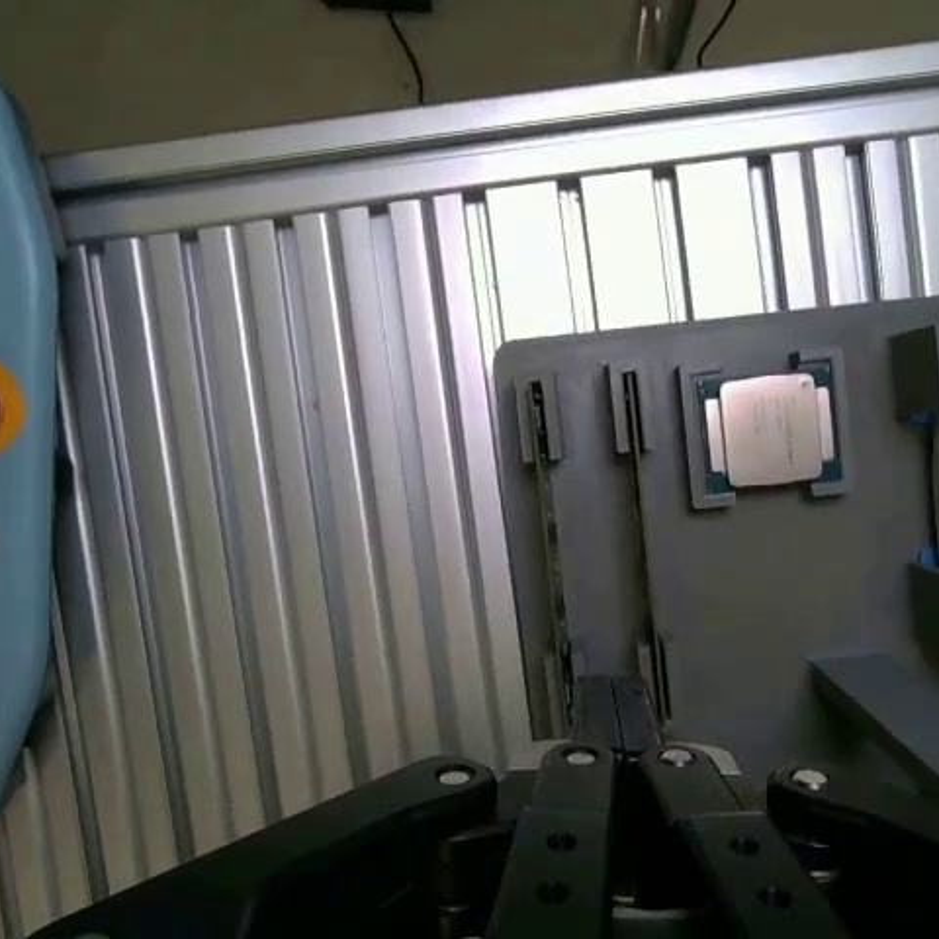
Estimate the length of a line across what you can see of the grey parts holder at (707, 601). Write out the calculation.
True span ≈ 17.2 cm
Edge pixels: (514, 569), (930, 526)
Span in the image = √((930 - 514)² + (569 - 526)²) = 418 px
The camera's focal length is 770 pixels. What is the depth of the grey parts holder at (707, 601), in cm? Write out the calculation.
Depth = focal length × true span / span in the image = 770 × 17.2 / 418 = 31.7 cm
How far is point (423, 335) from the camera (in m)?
0.32
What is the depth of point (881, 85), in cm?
31.9
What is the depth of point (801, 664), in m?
0.32
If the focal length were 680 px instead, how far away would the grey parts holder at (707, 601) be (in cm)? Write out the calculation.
Depth = focal length × true span / span in the image = 680 × 17.2 / 418 = 28.0 cm
